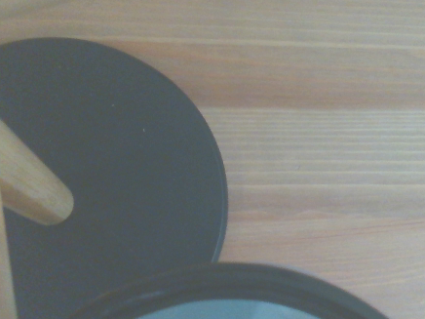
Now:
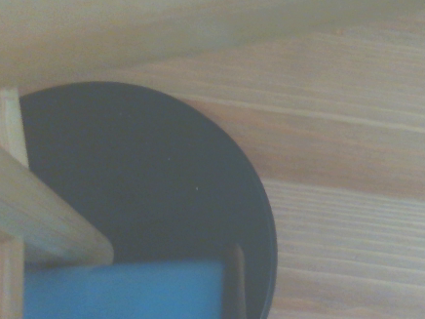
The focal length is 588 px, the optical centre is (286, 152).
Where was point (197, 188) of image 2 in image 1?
[143, 123]
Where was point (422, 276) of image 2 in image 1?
[359, 176]
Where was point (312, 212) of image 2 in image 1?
[254, 132]
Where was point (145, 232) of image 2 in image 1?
[100, 170]
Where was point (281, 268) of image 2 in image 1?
[232, 186]
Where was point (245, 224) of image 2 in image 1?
[193, 151]
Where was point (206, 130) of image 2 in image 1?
[143, 68]
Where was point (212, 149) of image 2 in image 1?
[151, 85]
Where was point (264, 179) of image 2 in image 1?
[204, 107]
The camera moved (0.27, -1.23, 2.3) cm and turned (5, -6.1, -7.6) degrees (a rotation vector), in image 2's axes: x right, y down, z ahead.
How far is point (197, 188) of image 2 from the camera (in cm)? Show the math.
In image 1: (143, 123)
Lens distortion: small
Without the rotation = (143, 123) rotated by (-5, 6.1, 7.6) degrees = (210, 160)
Parallax in y = 160 - 188 = -28 px
Pixels from centre = 160 - 152 = 8 px
Depth = (focal length * move down - pixels from centre * move ahead) / parallax = (588 * (-1.23) - 8 * 2.3) / (-28) = (-723.24 - 18.4) / (-28) = -741.64 / (-28) = 26.5 cm
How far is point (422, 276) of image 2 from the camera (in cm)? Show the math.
In image 1: (359, 176)
Lens distortion: small
Without the rotation = (359, 176) rotated by (-5, 6.1, 7.6) degrees = (417, 243)
Parallax in y = 243 - 276 = -33 px
Pixels from centre = 243 - 152 = 91 px
Depth = (focal length * move down - pixels from centre * move ahead) / parallax = (588 * (-1.23) - 91 * 2.3) / (-33) = (-723.24 - 209.3) / (-33) = -932.54 / (-33) = 28.3 cm
